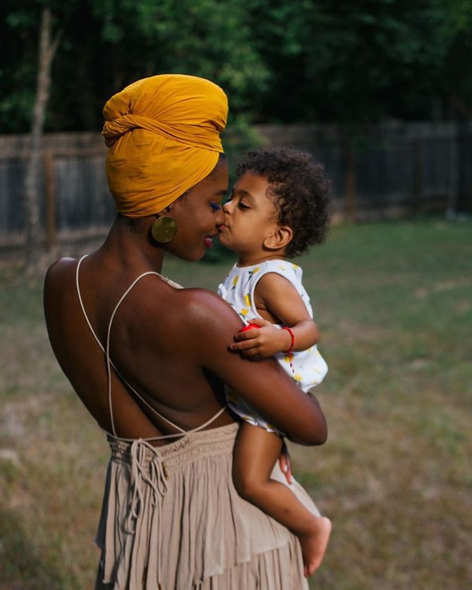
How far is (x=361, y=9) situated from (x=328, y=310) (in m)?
9.85

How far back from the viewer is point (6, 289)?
11293 millimetres

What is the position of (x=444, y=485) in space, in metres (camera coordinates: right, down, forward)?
(1.23, 1.12, 5.56)

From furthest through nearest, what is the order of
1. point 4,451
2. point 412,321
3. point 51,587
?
point 412,321
point 4,451
point 51,587

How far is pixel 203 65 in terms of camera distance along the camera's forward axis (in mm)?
13021

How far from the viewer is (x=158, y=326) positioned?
6.54 feet

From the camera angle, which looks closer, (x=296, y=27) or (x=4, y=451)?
(x=4, y=451)

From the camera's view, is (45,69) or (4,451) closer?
(4,451)

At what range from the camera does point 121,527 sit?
2.31 metres

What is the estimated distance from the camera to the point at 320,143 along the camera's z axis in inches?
737

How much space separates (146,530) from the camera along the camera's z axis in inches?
88.3

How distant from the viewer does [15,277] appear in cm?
1218

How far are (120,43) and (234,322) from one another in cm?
1200

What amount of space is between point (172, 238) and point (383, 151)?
18.6 meters

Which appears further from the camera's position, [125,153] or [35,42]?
[35,42]

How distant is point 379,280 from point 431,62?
9.66 meters

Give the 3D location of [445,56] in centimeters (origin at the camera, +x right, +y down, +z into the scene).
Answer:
(532, -605, 2387)

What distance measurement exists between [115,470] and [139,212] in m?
0.67

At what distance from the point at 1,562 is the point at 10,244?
9.01 metres

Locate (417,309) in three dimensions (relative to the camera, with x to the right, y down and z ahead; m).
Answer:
(1.90, 0.16, 9.84)

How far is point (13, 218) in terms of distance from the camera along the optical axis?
42.7 ft

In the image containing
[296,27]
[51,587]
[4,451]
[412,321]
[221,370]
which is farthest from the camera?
[296,27]

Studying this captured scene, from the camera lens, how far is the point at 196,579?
7.18ft
